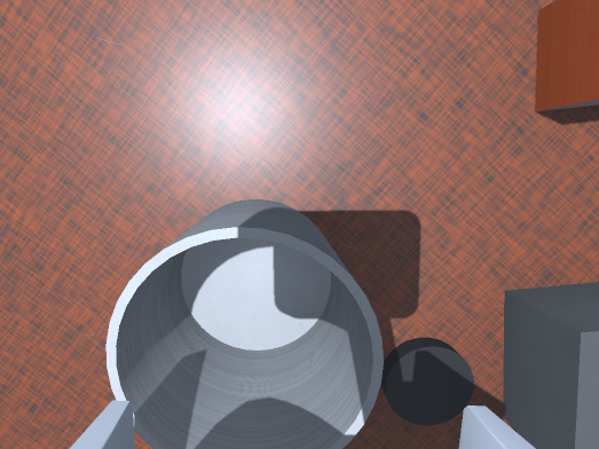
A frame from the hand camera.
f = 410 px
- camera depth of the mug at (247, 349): 210 mm
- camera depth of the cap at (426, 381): 210 mm
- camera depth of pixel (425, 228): 210 mm
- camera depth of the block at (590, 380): 169 mm
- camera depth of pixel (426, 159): 206 mm
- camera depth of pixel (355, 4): 193 mm
